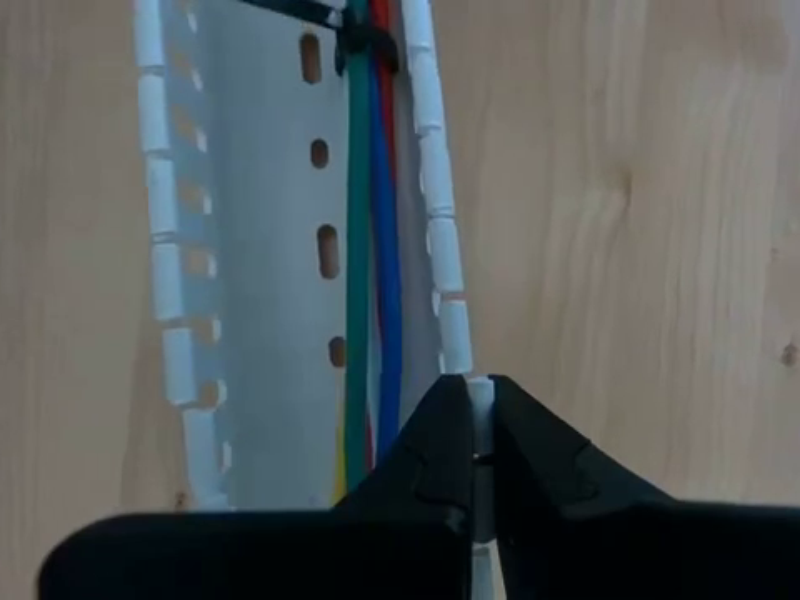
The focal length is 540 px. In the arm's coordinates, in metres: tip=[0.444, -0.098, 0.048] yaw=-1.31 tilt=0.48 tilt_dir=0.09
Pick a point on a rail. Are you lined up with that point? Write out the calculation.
Rail: at (269, 250)
Spot straight below the gripper: (438, 385)
Gap right in the image ≈ -0.047 m
Gap up in the image ≈ 0.035 m
Image right, in the arm's axes = (cos(yaw), sin(yaw)) = (cos(-1.31), sin(-1.31)) = (0.258, -0.966)
Image up, in the arm's axes = (-sin(yaw), cos(yaw)) = (0.966, 0.258)
Move = gap right × image right + gap up × image up = -0.047 × (0.258, -0.966) + 0.035 × (0.966, 0.258) = (0.022, 0.054) m
Target = tip + move = (0.444, -0.098) + (0.022, 0.054) = (0.466, -0.044) m
Length of the move = √(0.022² + 0.054²) = 0.058 m
Lined up (within 0.02 m)? 0.058 ≥ 0.02, so no
